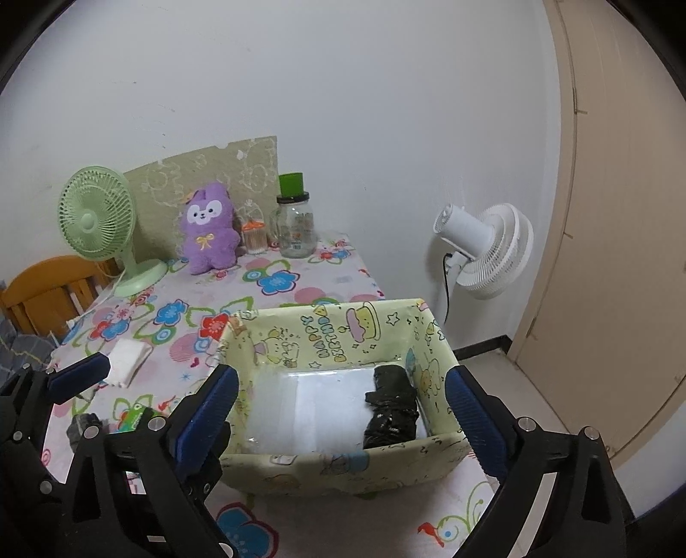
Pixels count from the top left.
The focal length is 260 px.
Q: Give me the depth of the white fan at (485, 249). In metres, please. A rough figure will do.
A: 0.63
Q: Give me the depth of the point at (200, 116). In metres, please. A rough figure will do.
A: 0.48
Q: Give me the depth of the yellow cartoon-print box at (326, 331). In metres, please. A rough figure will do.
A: 0.26
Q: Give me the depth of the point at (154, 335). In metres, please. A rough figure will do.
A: 0.37
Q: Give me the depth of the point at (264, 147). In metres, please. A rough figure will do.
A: 0.57
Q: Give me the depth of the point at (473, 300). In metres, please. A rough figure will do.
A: 1.03
